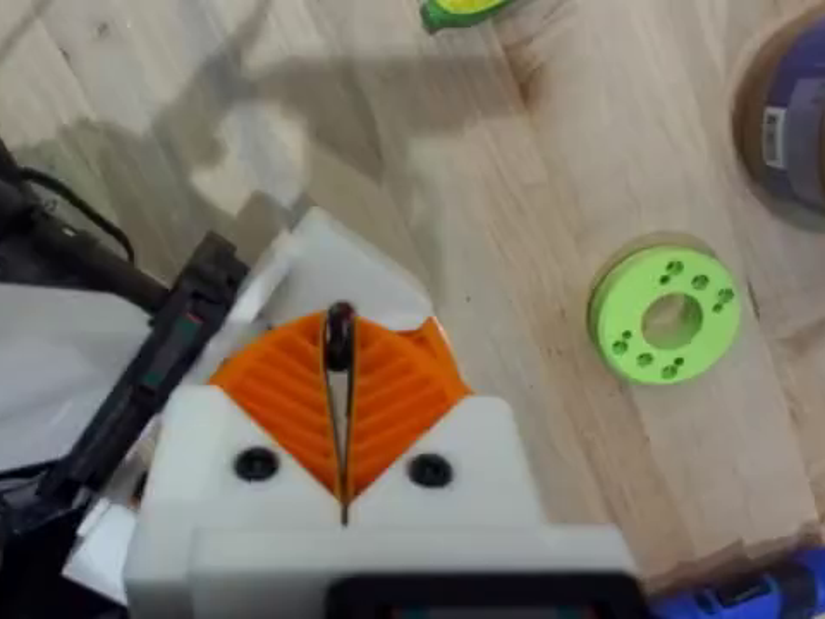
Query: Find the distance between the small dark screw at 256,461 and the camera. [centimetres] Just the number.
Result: 14.6
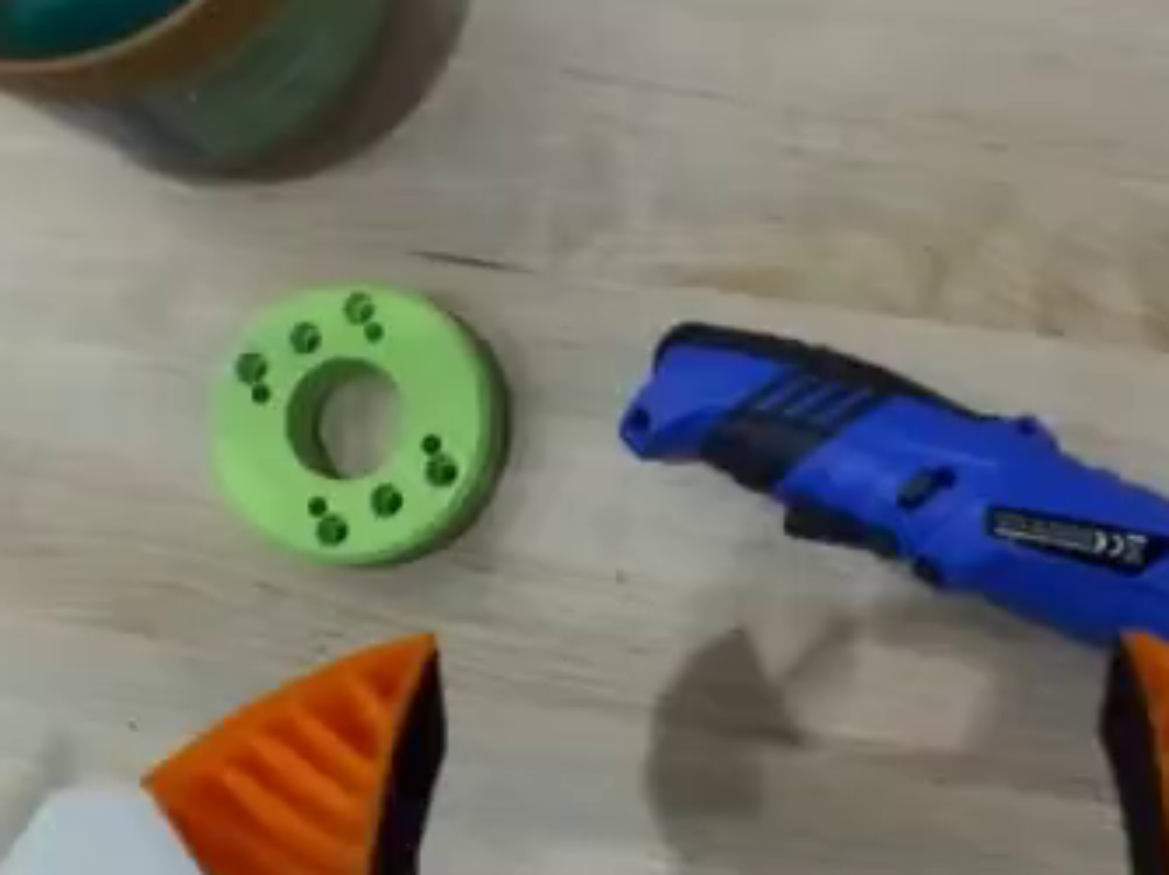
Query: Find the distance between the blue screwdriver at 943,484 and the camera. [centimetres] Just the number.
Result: 31.9
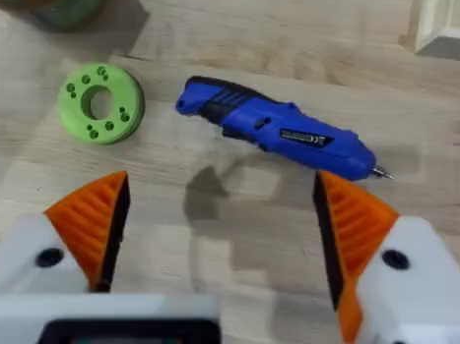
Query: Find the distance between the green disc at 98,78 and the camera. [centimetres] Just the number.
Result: 38.6
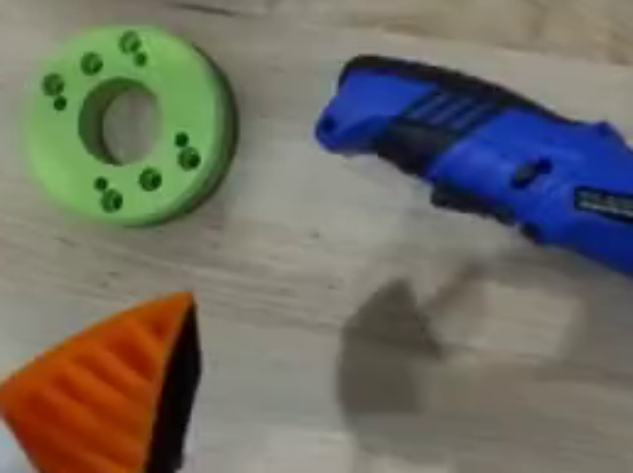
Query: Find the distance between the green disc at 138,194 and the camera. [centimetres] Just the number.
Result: 38.3
